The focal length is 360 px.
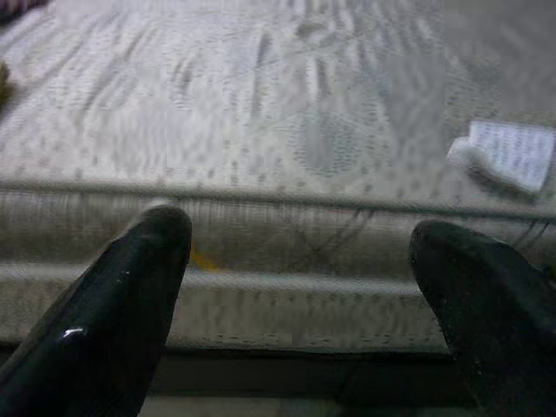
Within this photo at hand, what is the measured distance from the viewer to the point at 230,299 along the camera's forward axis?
11.77 inches

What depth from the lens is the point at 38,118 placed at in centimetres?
31.4

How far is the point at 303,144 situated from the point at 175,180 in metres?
0.12

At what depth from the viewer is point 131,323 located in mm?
65

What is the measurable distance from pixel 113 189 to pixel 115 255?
8.38 inches

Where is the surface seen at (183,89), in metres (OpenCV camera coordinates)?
(-0.101, -0.126, 0.365)

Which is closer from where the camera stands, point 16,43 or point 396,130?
point 396,130

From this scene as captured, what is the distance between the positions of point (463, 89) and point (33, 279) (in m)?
0.48

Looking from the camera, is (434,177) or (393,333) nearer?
(434,177)

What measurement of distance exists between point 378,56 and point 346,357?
0.38m

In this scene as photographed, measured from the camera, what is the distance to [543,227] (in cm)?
27.4

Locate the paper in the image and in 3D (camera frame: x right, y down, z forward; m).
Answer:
(508, 155), at (0.185, -0.044, 0.283)

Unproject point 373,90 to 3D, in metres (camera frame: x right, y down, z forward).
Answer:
(0.103, -0.132, 0.390)

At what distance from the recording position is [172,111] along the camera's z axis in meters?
0.34

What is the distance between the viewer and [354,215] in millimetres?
266

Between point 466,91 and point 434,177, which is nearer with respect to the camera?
point 434,177

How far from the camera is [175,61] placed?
1.342 ft

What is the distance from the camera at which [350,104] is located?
36.5cm
